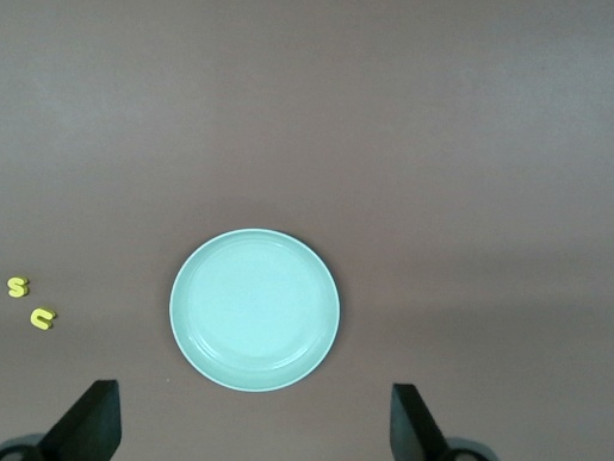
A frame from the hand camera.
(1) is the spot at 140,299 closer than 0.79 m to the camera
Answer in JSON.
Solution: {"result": true}
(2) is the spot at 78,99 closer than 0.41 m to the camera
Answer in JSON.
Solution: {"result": false}
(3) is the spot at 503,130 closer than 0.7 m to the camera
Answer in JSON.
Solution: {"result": true}
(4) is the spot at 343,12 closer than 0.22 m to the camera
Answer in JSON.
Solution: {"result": false}
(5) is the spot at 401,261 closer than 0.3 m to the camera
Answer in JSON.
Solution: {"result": false}
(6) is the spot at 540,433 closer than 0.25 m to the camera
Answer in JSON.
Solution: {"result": false}
